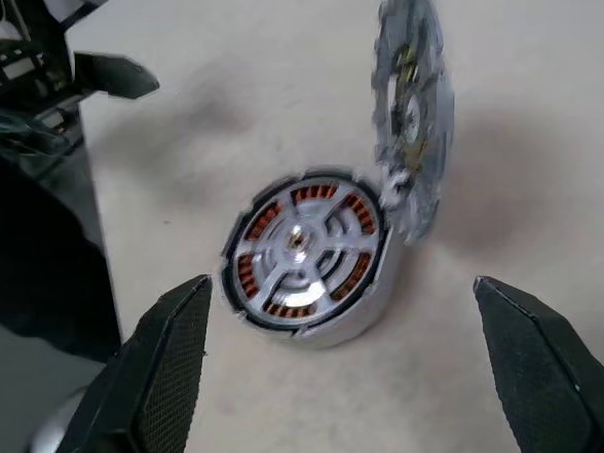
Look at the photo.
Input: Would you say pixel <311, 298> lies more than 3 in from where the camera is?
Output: Yes
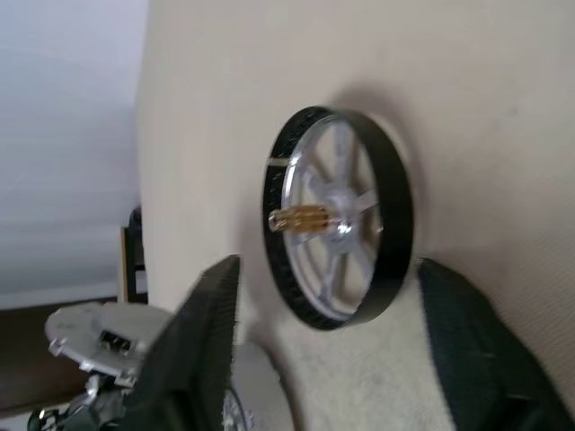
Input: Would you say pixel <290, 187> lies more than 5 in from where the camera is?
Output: Yes
